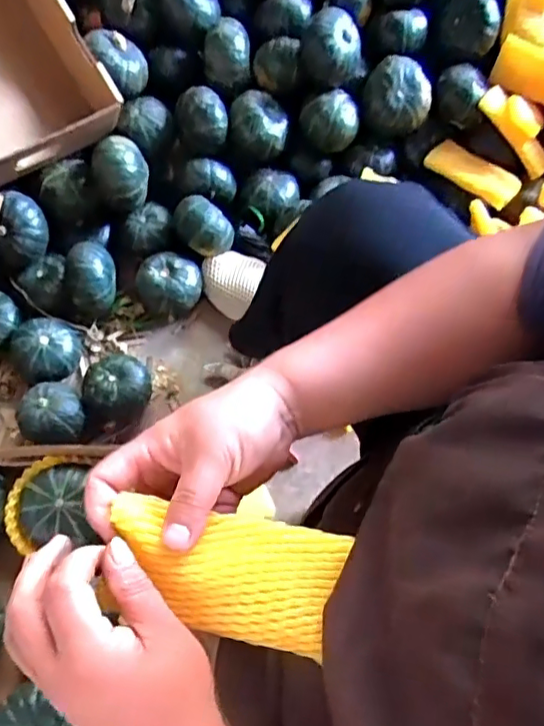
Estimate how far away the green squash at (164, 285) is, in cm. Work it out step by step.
Edge pixels: (134, 285), (202, 285)
True size: about 10.4 cm
Size in pixels = 202 - 134 = 68 px
Focal length: about 560 px
Depth = focal length * true size / size in pixels = 560 * 10.4 / 68 = 85.6 cm
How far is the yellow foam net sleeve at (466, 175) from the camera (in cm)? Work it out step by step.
Edge pixels: (431, 149), (514, 198)
True size: about 14.5 cm
Size in pixels = sqrt((514 - 431)^2 + (198 - 149)^2) = 96 px
Depth = focal length * true size / size in pixels = 560 * 14.5 / 96 = 84.6 cm
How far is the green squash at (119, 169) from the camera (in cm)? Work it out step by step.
Edge pixels: (118, 135), (118, 213)
True size: about 11.2 cm
Size in pixels = 213 - 135 = 78 px
Depth = focal length * true size / size in pixels = 560 * 11.2 / 78 = 80.4 cm
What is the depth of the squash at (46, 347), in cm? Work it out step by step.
Edge pixels: (9, 351), (83, 351)
True size: about 10.8 cm
Size in pixels = 83 - 9 = 74 px
Depth = focal length * true size / size in pixels = 560 * 10.8 / 74 = 81.7 cm
